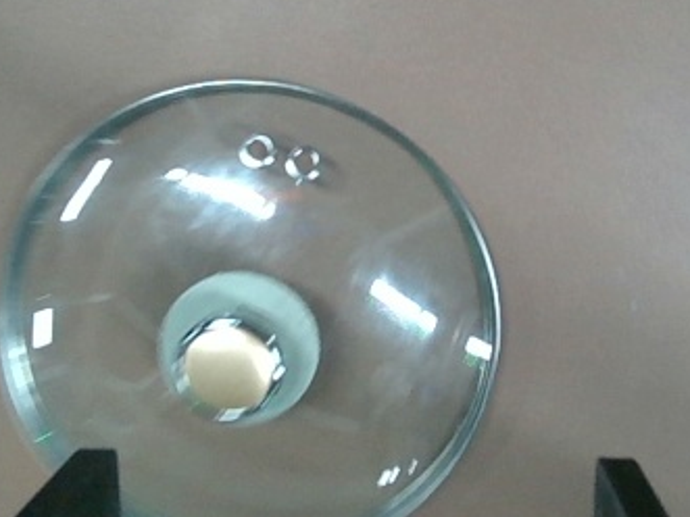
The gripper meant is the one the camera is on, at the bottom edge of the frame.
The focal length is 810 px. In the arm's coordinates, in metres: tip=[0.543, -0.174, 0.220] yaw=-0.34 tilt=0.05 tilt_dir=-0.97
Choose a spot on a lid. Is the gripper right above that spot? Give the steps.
Lid: at (251, 299)
Going straight down, the gripper lands at: (367, 267)
Error right in the picture: about -0.051 m
Error up in the picture: about -0.006 m
Picture right, in the arm's axes = (cos(yaw), sin(yaw)) = (cos(-0.34), sin(-0.34)) = (0.943, -0.333)
Picture up, in the arm's axes = (-sin(yaw), cos(yaw)) = (0.333, 0.943)
Move = error right * picture right + error up * picture up = -0.051 * (0.943, -0.333) + (-0.006) * (0.333, 0.943) = (-0.050, 0.011) m
Target = tip + move = (0.543, -0.174) + (-0.050, 0.011) = (0.493, -0.163) m
Length of the move = sqrt((-0.050)^2 + 0.011^2) = 0.051 m
Lined up (within 0.02 m)? 0.051 >= 0.02, so no
